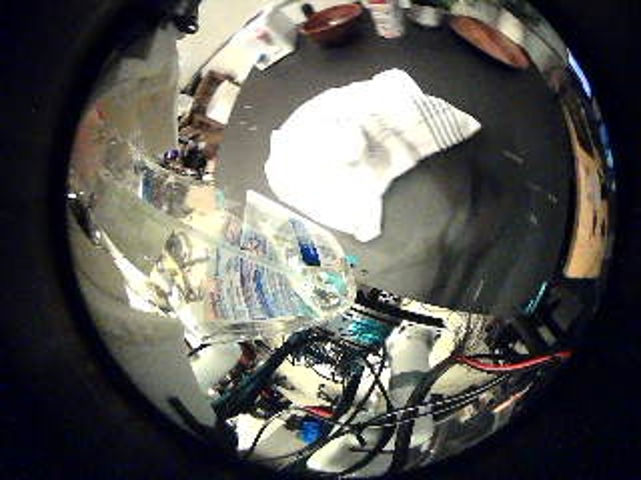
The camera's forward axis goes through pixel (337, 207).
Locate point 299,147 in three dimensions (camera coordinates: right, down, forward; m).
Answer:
(-0.075, -0.100, 0.253)

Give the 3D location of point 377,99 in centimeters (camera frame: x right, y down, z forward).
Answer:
(6.1, -17.7, 22.0)

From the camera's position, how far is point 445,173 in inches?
9.02

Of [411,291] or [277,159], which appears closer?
[411,291]

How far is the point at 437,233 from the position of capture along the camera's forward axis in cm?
23.2

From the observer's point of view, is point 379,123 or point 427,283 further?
point 427,283

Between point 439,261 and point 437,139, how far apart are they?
0.21m

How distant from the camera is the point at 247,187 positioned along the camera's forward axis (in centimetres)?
40.4

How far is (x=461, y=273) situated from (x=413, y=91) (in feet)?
1.15

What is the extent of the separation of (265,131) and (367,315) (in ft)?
1.97

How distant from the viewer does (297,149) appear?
0.841ft

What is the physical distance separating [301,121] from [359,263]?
28.8 centimetres

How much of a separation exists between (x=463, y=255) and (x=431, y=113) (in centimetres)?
25.3

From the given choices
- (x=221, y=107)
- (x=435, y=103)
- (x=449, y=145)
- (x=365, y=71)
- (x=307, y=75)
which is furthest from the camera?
(x=221, y=107)

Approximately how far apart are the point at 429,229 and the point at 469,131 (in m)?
0.20

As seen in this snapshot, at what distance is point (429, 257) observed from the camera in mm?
235

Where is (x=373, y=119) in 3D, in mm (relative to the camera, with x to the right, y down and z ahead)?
(47, -126, 204)

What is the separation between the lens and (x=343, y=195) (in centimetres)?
24.7

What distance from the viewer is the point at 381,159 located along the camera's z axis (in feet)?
0.69

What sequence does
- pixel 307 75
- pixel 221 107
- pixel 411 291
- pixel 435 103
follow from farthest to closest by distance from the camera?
pixel 221 107 > pixel 307 75 > pixel 411 291 > pixel 435 103

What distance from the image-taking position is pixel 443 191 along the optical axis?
230 millimetres

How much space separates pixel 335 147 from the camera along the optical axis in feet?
0.69
